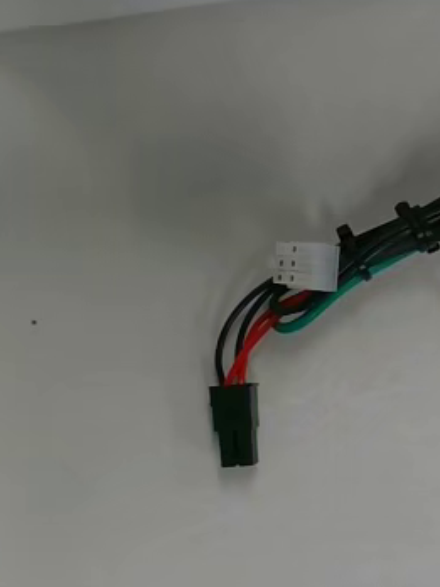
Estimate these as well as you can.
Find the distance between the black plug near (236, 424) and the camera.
The black plug near (236, 424) appears at a camera distance of 21 centimetres.

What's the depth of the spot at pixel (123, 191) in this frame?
The spot at pixel (123, 191) has a depth from the camera of 24 centimetres.

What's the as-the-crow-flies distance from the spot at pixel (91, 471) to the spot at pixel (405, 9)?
Measured point to point, the spot at pixel (91, 471) and the spot at pixel (405, 9) are 20 centimetres apart.

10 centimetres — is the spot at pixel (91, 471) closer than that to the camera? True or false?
False

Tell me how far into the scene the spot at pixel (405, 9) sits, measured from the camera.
In camera coordinates, the spot at pixel (405, 9) has a depth of 23 centimetres.

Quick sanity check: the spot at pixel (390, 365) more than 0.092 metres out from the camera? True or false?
True

